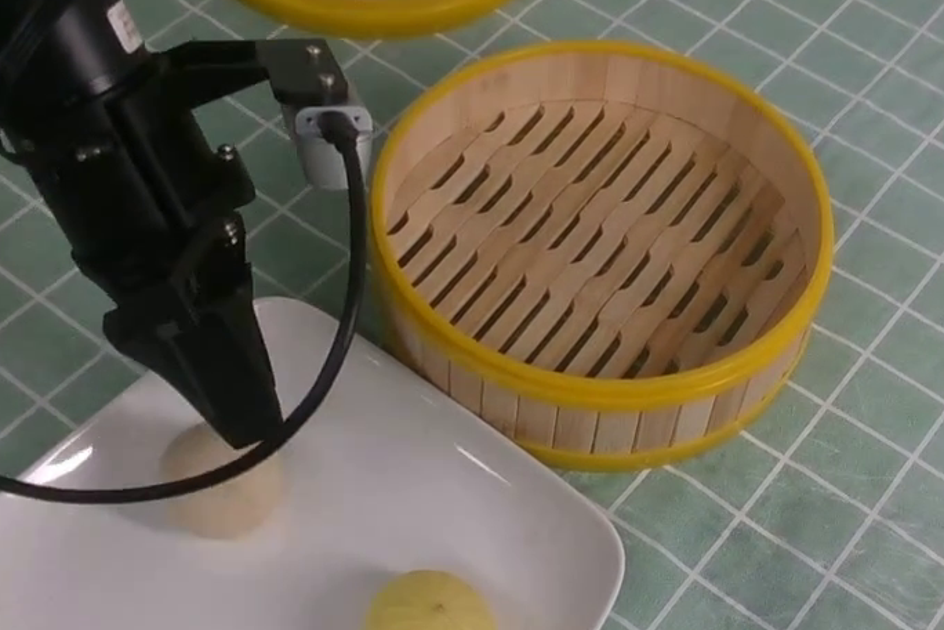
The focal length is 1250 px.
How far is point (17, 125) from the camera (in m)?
0.405
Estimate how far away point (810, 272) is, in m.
0.584
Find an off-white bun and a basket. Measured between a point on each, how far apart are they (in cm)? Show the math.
Off-white bun: at (217, 513), depth ≈ 56.3 cm
Basket: at (603, 213), depth ≈ 64.7 cm
Offset in the image plane ≈ 23.2 cm
Depth offset = 64.7 − 56.3 = 8.4 cm
Straight-line distance = √(offset in the image plane² + depth offset²) = √(23.2² + 8.4²) = 24.7 cm
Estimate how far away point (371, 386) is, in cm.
59.7
